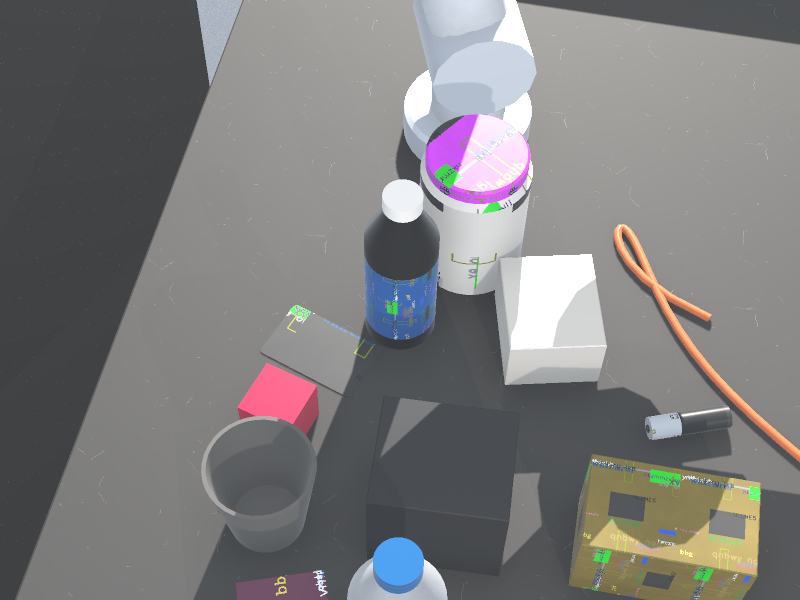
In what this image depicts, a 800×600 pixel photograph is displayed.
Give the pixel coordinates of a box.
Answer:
(665, 532)

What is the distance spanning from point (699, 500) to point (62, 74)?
850 mm

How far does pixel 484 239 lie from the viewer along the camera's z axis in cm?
104.6

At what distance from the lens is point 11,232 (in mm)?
1367

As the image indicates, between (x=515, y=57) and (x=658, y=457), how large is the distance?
1.114 ft

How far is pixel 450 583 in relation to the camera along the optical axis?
974mm

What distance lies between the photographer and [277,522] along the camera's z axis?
36.36 inches

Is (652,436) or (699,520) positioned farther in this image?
(652,436)

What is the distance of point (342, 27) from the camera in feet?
4.23

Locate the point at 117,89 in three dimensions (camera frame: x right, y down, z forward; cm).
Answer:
(-34.2, -25.5, 161.1)

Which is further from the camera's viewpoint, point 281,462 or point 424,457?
point 281,462

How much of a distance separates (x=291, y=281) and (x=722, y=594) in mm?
431

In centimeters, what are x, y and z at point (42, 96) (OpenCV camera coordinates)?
(-37.2, -21.2, 138.6)

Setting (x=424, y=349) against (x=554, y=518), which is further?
(x=424, y=349)

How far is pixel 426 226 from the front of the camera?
3.234ft

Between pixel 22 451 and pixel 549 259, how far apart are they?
72.8 centimetres

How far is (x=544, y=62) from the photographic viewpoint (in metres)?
1.27

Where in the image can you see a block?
[281, 398]

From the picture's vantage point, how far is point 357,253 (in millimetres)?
1139
